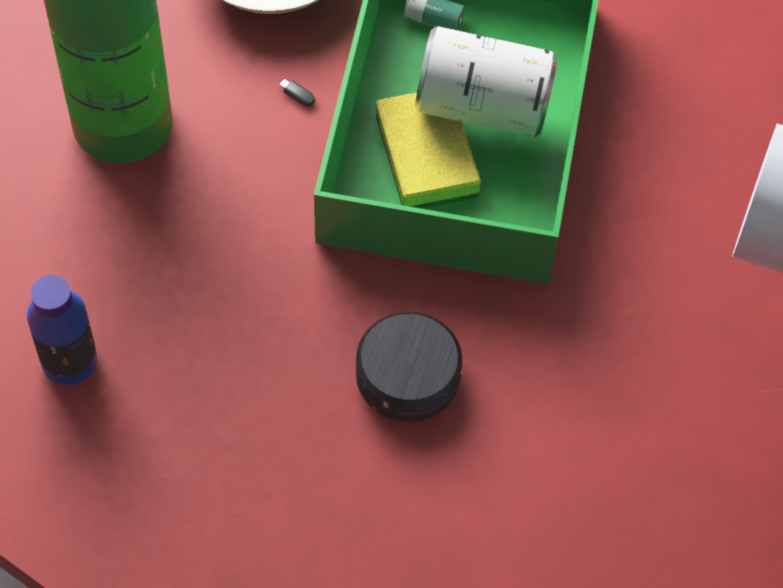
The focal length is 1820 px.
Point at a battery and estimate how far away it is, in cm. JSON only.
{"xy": [436, 13], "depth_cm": 163.1}
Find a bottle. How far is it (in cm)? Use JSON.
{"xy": [61, 331], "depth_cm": 139.5}
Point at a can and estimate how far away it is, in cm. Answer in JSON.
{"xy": [408, 367], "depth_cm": 144.0}
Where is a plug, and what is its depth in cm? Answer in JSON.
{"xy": [298, 92], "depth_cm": 160.5}
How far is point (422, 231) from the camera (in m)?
1.49
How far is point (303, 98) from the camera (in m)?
1.60
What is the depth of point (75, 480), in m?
1.42
